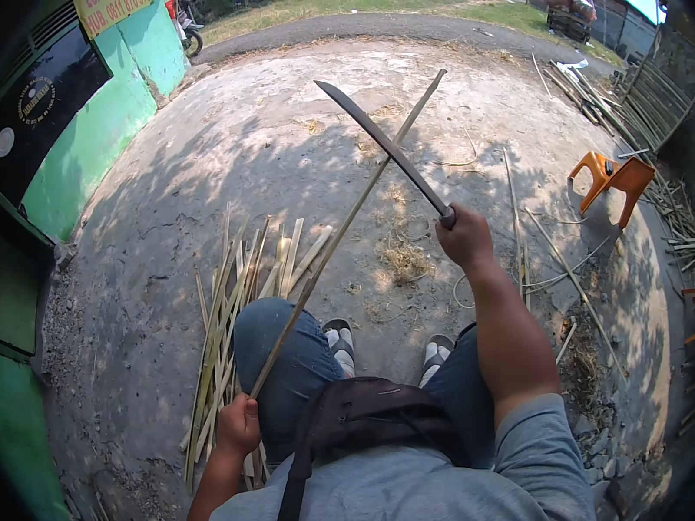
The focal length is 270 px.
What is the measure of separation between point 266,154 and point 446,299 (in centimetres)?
102.4

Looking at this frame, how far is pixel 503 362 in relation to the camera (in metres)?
0.292

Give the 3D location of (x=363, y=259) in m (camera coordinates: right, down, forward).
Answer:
(0.054, -0.004, 0.902)

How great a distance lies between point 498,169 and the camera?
40.02 inches

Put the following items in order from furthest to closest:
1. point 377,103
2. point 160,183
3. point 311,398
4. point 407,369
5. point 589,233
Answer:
1. point 377,103
2. point 160,183
3. point 589,233
4. point 407,369
5. point 311,398

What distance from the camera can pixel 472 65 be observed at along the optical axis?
1555 mm

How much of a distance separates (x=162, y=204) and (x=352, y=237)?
3.106 ft

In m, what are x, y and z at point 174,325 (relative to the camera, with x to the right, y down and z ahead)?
(-0.619, 0.227, 0.786)

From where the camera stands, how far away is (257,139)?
4.080ft

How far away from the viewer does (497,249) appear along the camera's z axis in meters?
0.879

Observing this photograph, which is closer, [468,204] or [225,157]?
[468,204]

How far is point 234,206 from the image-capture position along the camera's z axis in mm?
1028

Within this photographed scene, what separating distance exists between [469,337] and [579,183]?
1.238 meters

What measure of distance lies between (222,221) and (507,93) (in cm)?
190.6

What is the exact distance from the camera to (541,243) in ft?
2.776

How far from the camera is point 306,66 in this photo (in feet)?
5.620

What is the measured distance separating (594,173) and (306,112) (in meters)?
1.514

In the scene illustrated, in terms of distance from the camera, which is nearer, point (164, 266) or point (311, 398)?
point (311, 398)

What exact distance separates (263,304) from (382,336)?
0.477 metres

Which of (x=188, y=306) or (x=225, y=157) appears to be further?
(x=225, y=157)

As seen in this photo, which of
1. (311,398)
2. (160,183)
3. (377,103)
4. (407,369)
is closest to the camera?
(311,398)

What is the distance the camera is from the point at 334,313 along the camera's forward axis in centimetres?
81.9

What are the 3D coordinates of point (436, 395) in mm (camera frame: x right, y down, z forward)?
(149, 231, 397)
